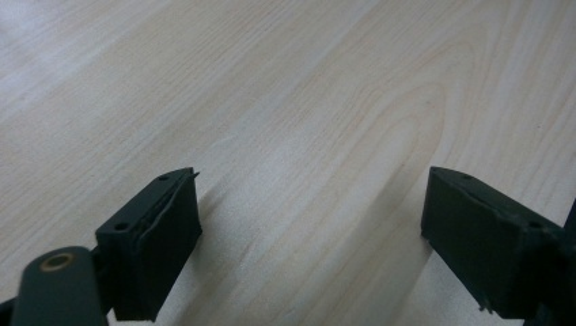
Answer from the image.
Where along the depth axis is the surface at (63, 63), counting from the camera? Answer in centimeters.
13.9cm

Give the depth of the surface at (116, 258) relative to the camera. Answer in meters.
0.061m

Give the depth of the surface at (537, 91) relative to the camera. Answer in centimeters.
13.5cm

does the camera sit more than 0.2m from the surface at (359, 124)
no

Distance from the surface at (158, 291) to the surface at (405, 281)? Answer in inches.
3.1in

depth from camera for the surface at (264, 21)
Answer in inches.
5.9in

